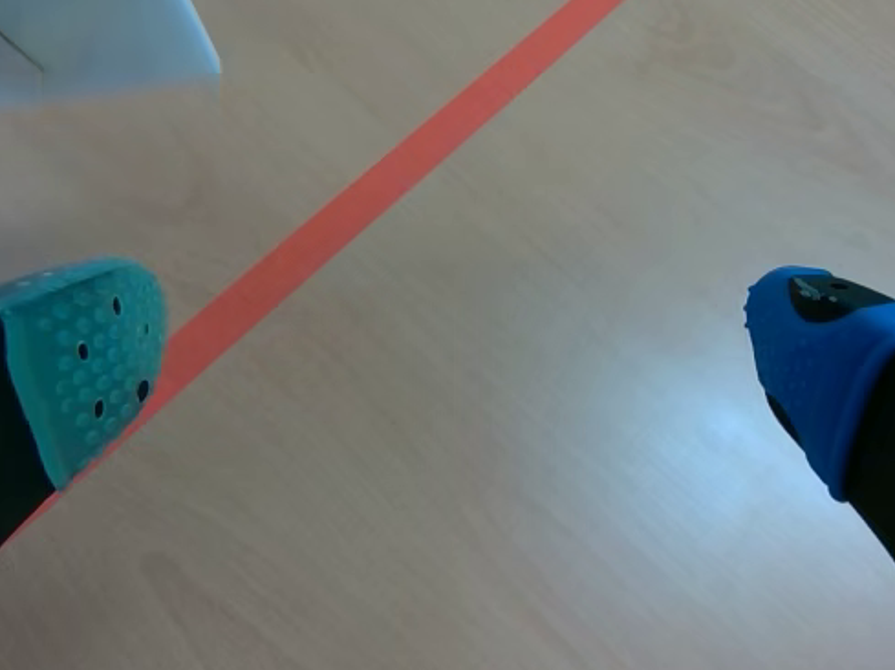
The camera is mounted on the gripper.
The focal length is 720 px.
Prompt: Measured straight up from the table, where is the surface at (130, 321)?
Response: 17.2 cm

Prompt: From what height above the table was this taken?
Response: 27.9 cm

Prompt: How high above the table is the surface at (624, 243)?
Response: 0.0 cm

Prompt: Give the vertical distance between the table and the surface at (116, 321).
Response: 17.5 cm

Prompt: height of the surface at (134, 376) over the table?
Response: 16.7 cm

